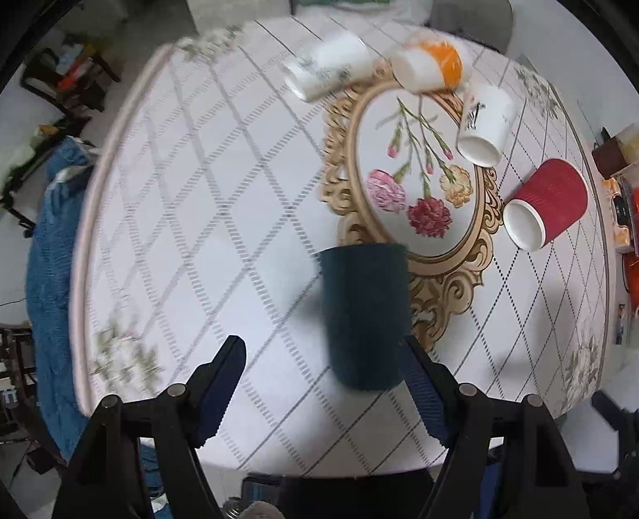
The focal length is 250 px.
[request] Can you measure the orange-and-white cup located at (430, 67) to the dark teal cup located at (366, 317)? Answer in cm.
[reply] roughly 28.6 cm
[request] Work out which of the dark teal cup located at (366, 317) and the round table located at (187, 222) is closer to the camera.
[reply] the dark teal cup
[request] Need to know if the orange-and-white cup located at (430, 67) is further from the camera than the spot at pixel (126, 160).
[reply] no
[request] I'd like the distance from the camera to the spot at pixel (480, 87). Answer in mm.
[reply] roughly 202 mm
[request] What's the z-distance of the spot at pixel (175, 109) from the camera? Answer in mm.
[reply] roughly 268 mm
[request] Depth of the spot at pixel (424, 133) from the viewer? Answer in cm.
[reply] roughly 25.5 cm
